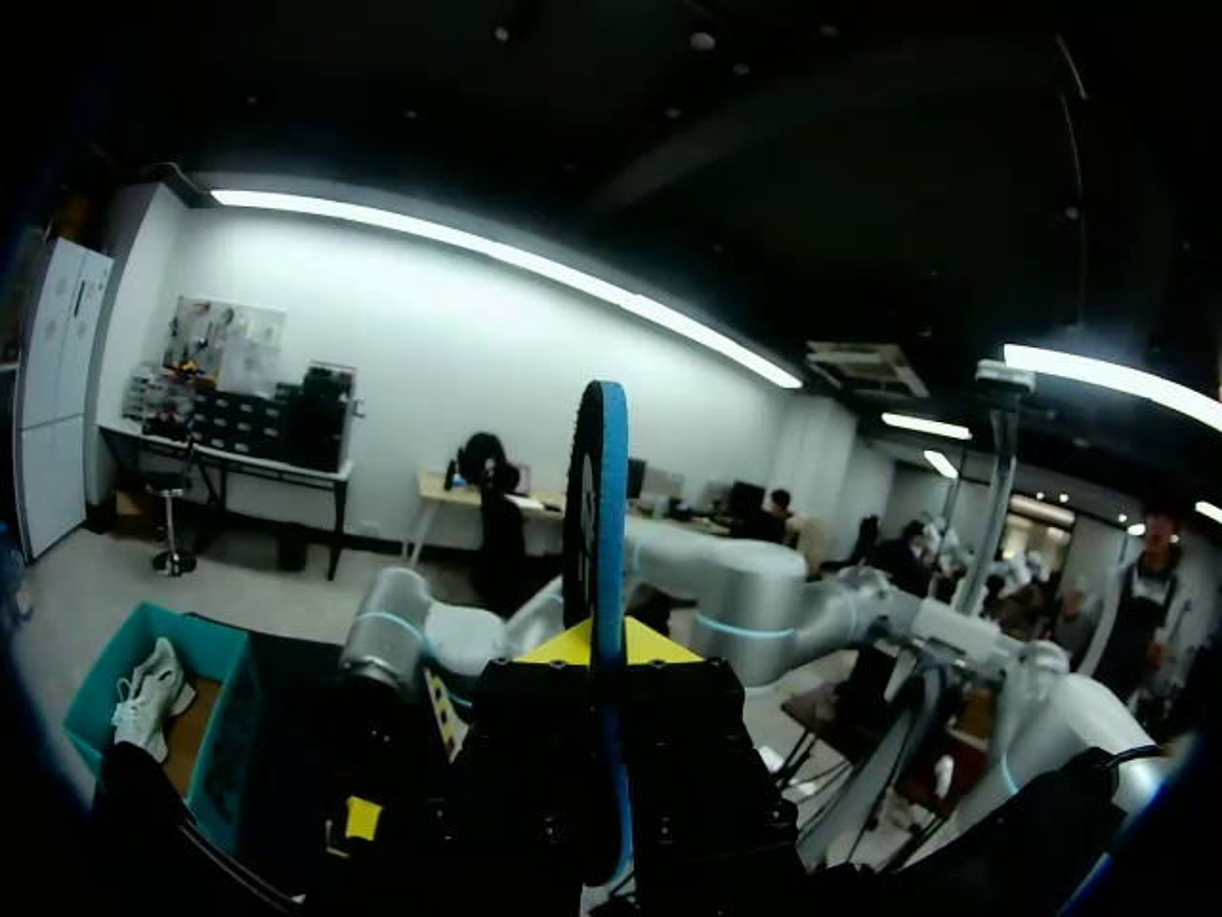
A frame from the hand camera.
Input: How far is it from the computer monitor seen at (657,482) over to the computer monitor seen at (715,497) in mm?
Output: 897 millimeters
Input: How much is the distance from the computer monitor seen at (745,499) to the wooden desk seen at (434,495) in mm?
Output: 3370 millimeters
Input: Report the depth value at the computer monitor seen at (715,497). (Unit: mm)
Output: 4428 millimeters
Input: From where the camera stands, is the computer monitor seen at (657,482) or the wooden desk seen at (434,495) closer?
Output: the wooden desk
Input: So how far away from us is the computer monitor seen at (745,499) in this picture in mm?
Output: 4448 millimeters
